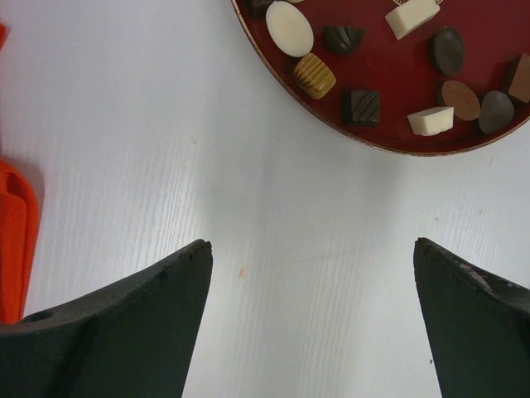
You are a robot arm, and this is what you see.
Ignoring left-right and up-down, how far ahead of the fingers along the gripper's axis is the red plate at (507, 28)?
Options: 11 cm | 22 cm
22 cm
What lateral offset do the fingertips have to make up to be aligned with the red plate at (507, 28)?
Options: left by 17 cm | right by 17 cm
right by 17 cm
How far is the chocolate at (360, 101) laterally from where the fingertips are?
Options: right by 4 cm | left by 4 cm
right by 4 cm
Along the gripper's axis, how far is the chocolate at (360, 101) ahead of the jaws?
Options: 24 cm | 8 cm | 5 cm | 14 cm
14 cm
